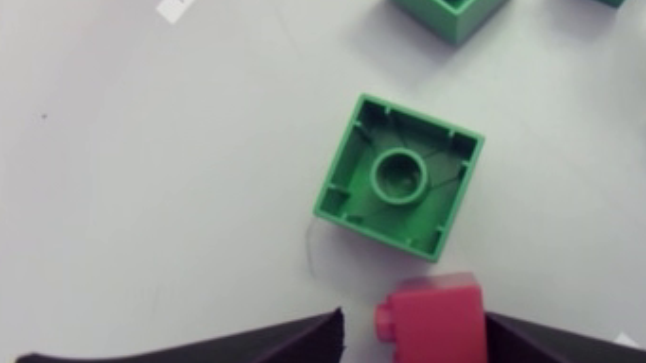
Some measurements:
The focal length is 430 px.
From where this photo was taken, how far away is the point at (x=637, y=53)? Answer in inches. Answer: 4.1
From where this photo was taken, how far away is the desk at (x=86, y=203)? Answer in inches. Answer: 6.1
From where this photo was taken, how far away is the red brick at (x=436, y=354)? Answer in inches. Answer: 3.2
